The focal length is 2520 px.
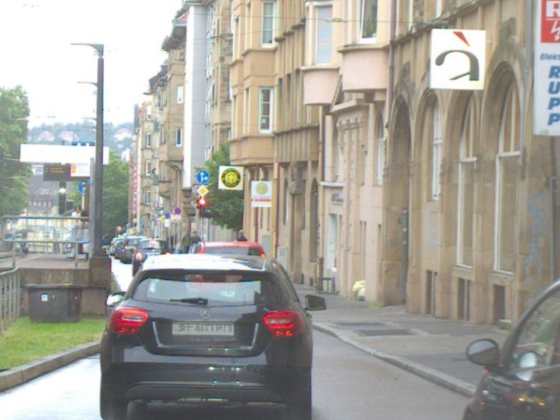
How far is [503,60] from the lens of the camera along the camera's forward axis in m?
42.9

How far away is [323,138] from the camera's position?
7884 centimetres

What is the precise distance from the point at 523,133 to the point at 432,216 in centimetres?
1360

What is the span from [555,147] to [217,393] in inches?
749

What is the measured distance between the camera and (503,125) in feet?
141

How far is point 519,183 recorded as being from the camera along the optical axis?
140 ft

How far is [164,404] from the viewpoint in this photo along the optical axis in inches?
801

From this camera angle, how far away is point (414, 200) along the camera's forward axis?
56.0 m

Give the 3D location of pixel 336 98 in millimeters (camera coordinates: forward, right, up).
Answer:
(69064, 1529, 3021)

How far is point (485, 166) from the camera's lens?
47.1 meters

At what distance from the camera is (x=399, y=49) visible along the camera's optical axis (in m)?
58.1

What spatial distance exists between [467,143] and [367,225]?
18.3 meters

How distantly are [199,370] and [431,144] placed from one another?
119ft

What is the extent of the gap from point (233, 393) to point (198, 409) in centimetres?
35

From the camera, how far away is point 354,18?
68.7 metres

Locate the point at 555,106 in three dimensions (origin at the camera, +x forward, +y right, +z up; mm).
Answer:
(38226, 4131, 1539)

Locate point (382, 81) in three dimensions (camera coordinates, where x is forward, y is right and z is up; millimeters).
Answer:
(58377, 2363, 2933)
